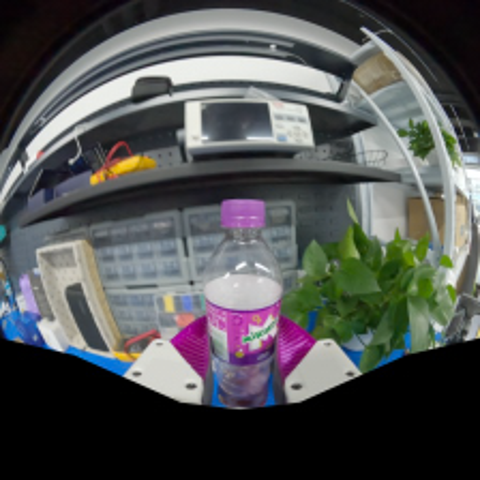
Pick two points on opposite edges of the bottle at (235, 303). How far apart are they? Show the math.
Physical size ≈ 4.4 cm
Edges: (206, 303), (279, 303)
Size in pixels = 279 - 206 = 73 px
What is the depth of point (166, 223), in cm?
41.8
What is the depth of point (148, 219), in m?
0.410
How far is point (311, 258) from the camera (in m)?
0.340
